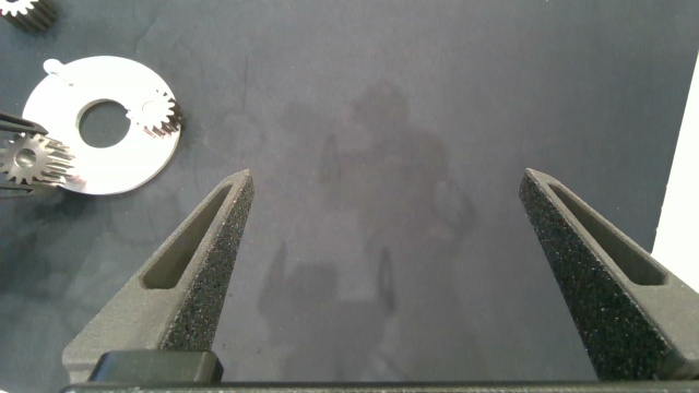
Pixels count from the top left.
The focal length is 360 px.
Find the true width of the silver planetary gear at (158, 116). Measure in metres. 0.039 m
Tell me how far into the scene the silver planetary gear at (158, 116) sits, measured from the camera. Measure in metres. 0.323 m
